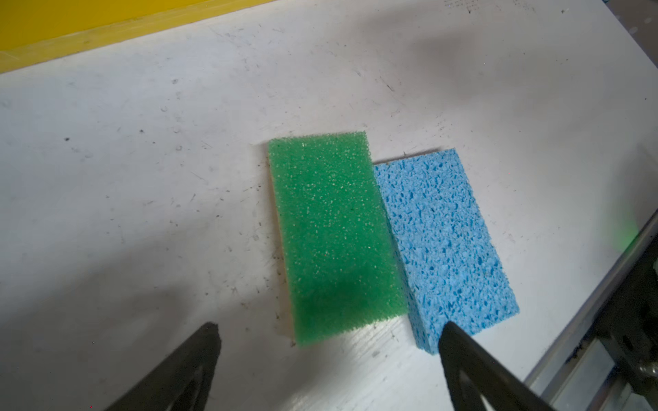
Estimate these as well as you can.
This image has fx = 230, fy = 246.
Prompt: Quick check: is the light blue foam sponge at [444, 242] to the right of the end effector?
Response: Yep.

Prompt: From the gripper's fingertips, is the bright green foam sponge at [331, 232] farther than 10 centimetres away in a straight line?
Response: Nope.

